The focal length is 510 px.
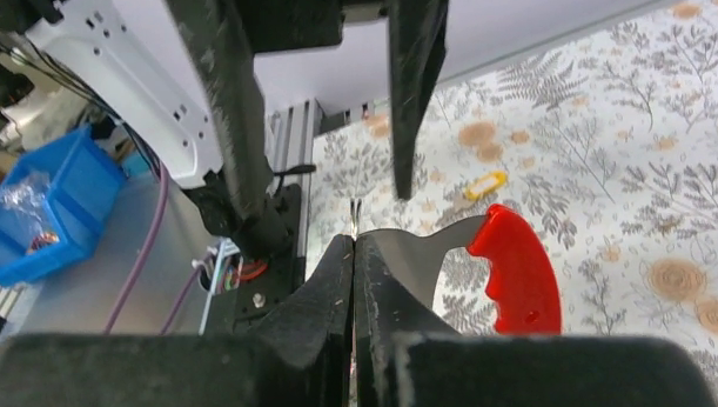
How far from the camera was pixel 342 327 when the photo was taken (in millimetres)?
85

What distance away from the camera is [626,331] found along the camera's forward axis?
39.4 cm

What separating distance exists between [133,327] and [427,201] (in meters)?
0.39

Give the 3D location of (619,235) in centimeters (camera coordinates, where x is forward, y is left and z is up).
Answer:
(45.0, -23.1, -2.8)

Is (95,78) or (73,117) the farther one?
(73,117)

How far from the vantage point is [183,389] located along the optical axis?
32mm

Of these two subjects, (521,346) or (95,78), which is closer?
(521,346)

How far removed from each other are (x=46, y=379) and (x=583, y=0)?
2.763ft

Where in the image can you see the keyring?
(515,269)

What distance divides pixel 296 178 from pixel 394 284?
61.6 cm

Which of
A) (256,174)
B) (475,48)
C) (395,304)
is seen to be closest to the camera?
(395,304)

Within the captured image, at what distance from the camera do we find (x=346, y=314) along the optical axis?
91mm

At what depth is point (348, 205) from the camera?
0.63 metres

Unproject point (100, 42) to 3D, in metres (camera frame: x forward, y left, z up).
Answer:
(0.417, 0.217, 0.135)

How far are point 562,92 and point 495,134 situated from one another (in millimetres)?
98

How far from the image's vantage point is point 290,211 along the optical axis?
2.121ft

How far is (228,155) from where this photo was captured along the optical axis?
168 mm

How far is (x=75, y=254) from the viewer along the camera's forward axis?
29.94 inches
